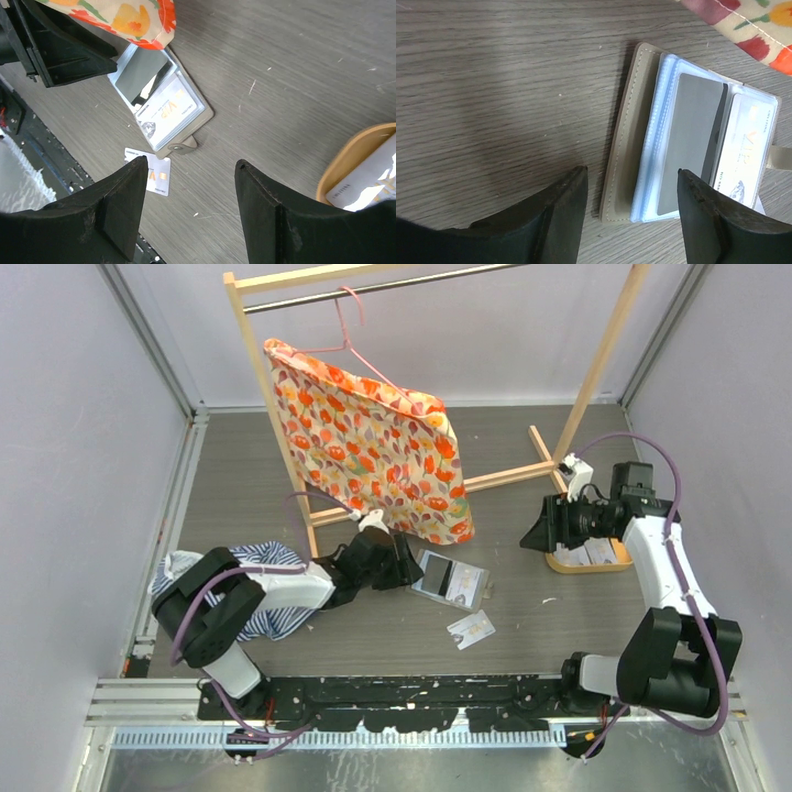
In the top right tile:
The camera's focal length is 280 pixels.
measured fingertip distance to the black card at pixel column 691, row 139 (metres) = 0.051
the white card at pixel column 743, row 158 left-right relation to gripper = right
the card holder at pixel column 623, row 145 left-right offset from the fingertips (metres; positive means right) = -0.005
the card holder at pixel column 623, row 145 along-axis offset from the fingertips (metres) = 0.020
